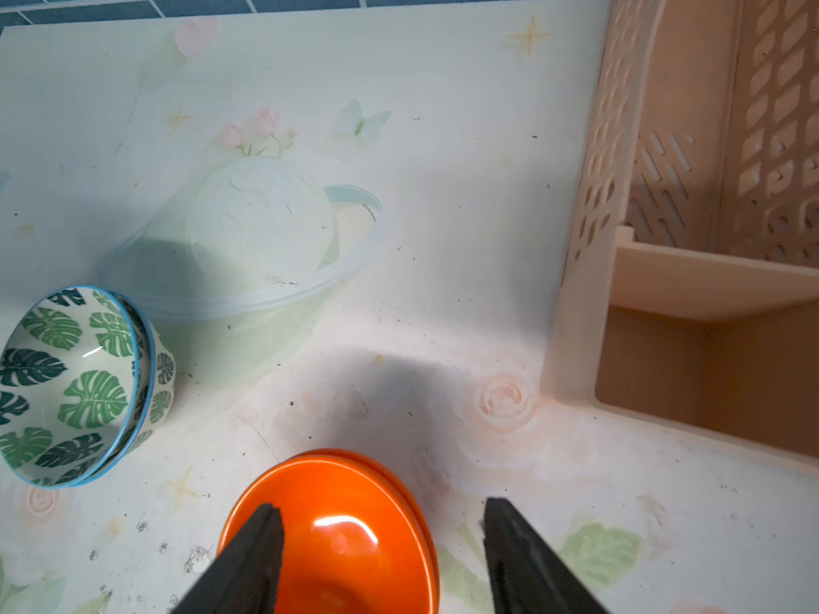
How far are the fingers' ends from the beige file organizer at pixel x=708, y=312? approximately 20.3 centimetres
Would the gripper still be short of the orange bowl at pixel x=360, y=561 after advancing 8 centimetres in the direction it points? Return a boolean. false
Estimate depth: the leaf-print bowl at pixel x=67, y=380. approximately 26.7 centimetres
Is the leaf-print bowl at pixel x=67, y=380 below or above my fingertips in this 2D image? above
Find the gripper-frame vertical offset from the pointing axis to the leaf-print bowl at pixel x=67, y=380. down 7.4 centimetres
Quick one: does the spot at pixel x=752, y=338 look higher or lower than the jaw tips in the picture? higher
